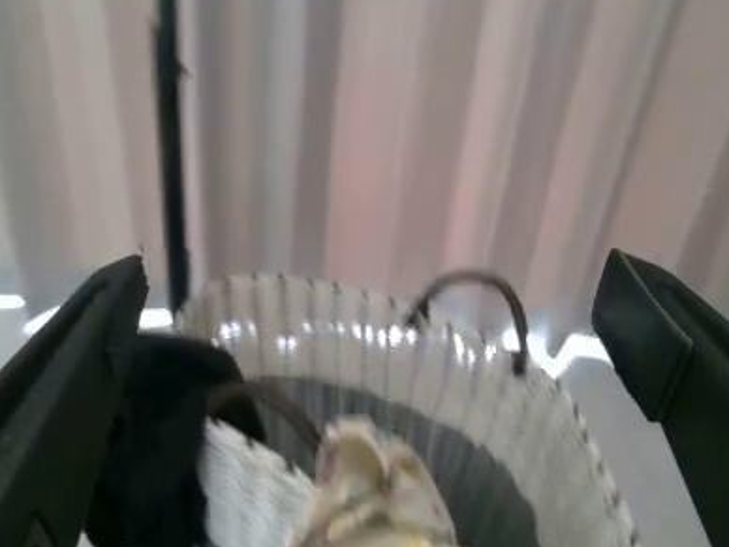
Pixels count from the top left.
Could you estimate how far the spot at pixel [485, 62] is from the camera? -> 106.9 centimetres
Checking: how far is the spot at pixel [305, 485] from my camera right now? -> 44.6 centimetres
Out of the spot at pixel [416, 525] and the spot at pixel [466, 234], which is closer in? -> The spot at pixel [416, 525]
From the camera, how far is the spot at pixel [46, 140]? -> 113.5 centimetres
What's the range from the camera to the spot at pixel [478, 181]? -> 117.9 centimetres
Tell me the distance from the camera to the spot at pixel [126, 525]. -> 51.6 centimetres
